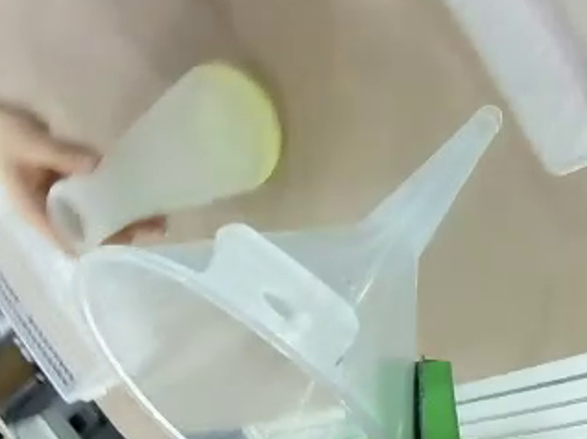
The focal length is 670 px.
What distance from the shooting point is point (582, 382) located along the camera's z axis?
62.7 centimetres

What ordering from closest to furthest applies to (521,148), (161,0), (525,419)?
(521,148), (161,0), (525,419)

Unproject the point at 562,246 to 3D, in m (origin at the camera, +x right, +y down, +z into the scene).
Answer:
(0.175, 0.018, 0.413)

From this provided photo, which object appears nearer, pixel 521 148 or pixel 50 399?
pixel 521 148

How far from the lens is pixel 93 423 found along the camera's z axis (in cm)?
190.1

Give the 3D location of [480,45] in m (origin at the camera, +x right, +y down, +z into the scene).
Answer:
(0.089, -0.085, 0.305)

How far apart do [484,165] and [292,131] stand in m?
0.154

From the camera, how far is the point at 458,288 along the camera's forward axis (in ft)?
1.579

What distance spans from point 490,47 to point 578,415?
1.633ft

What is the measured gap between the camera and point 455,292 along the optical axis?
48.4 cm

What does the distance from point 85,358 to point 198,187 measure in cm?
55.1

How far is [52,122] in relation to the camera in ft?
2.313

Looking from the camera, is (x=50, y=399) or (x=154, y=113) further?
(x=50, y=399)

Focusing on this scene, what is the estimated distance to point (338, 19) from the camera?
17.18 inches

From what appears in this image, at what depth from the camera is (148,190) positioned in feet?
1.400

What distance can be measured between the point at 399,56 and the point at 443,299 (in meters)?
0.188

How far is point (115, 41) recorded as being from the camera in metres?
0.582

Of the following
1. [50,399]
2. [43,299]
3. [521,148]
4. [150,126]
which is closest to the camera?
[521,148]

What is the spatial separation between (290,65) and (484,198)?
16.9cm

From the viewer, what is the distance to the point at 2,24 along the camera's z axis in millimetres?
685

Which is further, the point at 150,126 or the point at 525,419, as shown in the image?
the point at 525,419

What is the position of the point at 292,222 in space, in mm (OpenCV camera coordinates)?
(-1, 2, 551)

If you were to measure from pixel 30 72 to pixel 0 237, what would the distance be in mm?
291
